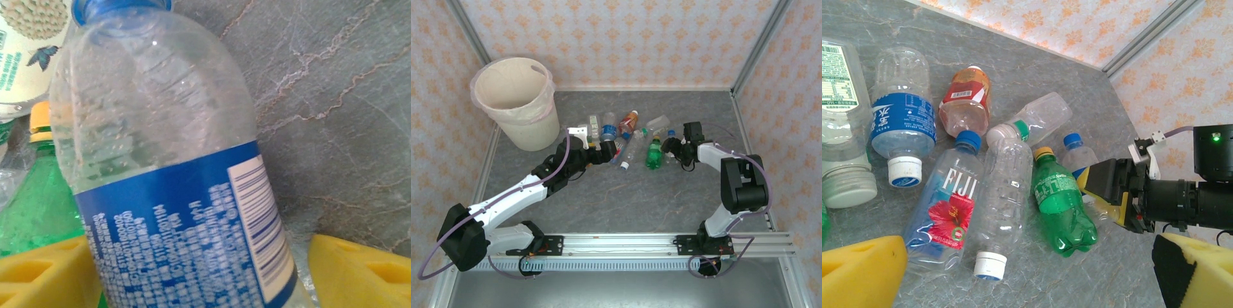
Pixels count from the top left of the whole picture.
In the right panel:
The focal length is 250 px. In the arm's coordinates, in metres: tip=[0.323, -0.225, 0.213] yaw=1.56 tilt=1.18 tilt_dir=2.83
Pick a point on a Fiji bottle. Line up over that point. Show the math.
Fiji bottle: pixel (947, 205)
Spot straight below the gripper: (900, 300)
Error right in the picture ~ 0.009 m
Error up in the picture ~ 0.074 m
Picture right, in the arm's axes = (cos(yaw), sin(yaw)) = (cos(1.56), sin(1.56)) = (0.011, 1.000)
Picture up, in the arm's axes = (-sin(yaw), cos(yaw)) = (-1.000, 0.011)
Move = error right * picture right + error up * picture up = 0.009 * (0.011, 1.000) + 0.074 * (-1.000, 0.011) = (-0.074, 0.010) m
Goal = tip + move = (0.323, -0.225) + (-0.074, 0.010) = (0.249, -0.215) m
Distance to move = sqrt((-0.074)**2 + 0.010**2) = 0.075 m
Lined up to begin with (within 0.02 m)? 0.075 >= 0.02, so no
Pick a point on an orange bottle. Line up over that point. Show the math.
Orange bottle: pixel (966, 99)
Spot straight below the gripper: (900, 300)
Error right in the picture ~ 0.002 m
Error up in the picture ~ 0.199 m
Picture right, in the arm's axes = (cos(yaw), sin(yaw)) = (cos(1.56), sin(1.56)) = (0.011, 1.000)
Picture up, in the arm's axes = (-sin(yaw), cos(yaw)) = (-1.000, 0.011)
Move = error right * picture right + error up * picture up = 0.002 * (0.011, 1.000) + 0.199 * (-1.000, 0.011) = (-0.199, 0.004) m
Goal = tip + move = (0.323, -0.225) + (-0.199, 0.004) = (0.124, -0.221) m
Distance to move = sqrt((-0.199)**2 + 0.004**2) = 0.199 m
Lined up to begin with (within 0.02 m)? 0.199 >= 0.02, so no
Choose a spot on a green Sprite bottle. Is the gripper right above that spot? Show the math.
Green Sprite bottle: pixel (1063, 205)
Spot straight below the gripper: (900, 300)
Error right in the picture ~ 0.156 m
Error up in the picture ~ 0.112 m
Picture right, in the arm's axes = (cos(yaw), sin(yaw)) = (cos(1.56), sin(1.56)) = (0.011, 1.000)
Picture up, in the arm's axes = (-sin(yaw), cos(yaw)) = (-1.000, 0.011)
Move = error right * picture right + error up * picture up = 0.156 * (0.011, 1.000) + 0.112 * (-1.000, 0.011) = (-0.110, 0.157) m
Goal = tip + move = (0.323, -0.225) + (-0.110, 0.157) = (0.213, -0.068) m
Distance to move = sqrt((-0.110)**2 + 0.157**2) = 0.192 m
Lined up (within 0.02 m)? 0.192 >= 0.02, so no
